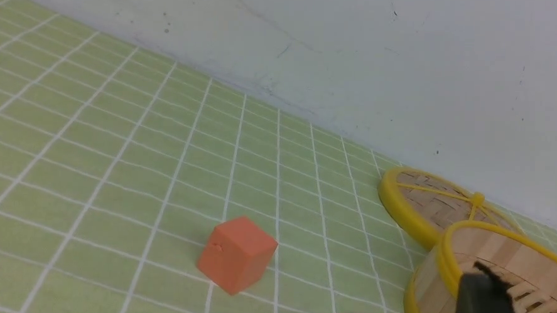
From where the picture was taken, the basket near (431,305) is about 43.6 centimeters away.
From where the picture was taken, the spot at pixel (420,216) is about 61.9 centimeters away.
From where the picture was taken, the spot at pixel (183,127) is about 60.7 centimeters away.
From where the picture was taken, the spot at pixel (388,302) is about 47.7 centimeters away.
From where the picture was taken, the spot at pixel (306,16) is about 74.9 centimeters away.
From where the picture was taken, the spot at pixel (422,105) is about 80.7 centimeters away.
